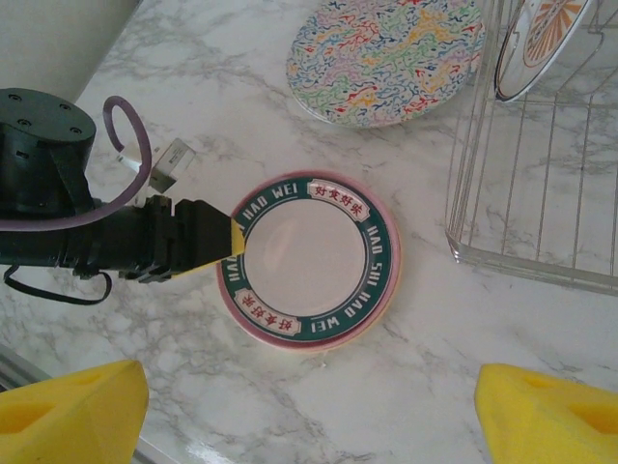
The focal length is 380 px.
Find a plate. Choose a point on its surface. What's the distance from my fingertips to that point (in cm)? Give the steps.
Where the fingertips would meet: at (311, 382), depth ≈ 9.3 cm
Plate: at (314, 277), depth ≈ 42.0 cm
Forward = object depth − fingertip depth = 42.0 − 9.3 = 32.7 cm
Right of the fingertips ≈ 0.5 cm
Down from the fingertips ≈ 1.1 cm
Distance = √(forward² + right² + down²) = √(32.7² + 0.5² + 1.1²) = 32.7 cm
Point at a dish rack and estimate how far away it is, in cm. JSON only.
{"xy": [533, 197], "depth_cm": 39.6}
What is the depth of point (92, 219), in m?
0.252
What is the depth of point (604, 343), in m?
0.334
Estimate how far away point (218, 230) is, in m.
0.336
